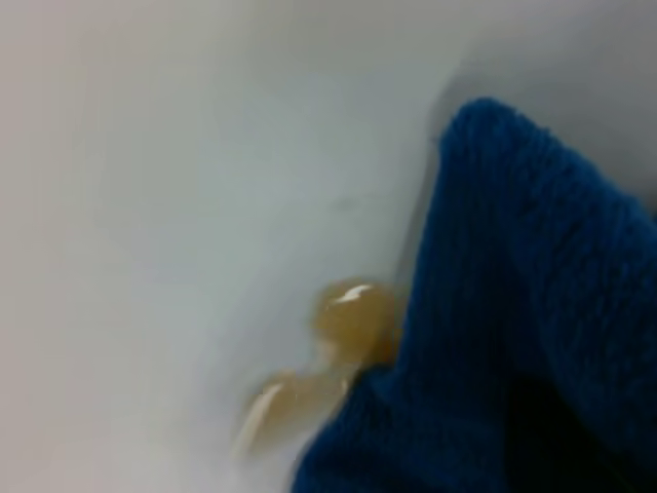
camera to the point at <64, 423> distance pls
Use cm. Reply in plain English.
It's 13.0 cm away.
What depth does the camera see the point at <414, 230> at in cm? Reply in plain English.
Somewhere near 12.3 cm.
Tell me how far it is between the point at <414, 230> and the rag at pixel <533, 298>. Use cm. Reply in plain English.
~2.6 cm
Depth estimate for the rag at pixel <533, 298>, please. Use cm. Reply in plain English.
Its depth is about 11.1 cm.
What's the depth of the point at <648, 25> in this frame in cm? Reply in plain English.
Maybe 11.4 cm.
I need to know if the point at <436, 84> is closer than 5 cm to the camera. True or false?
false
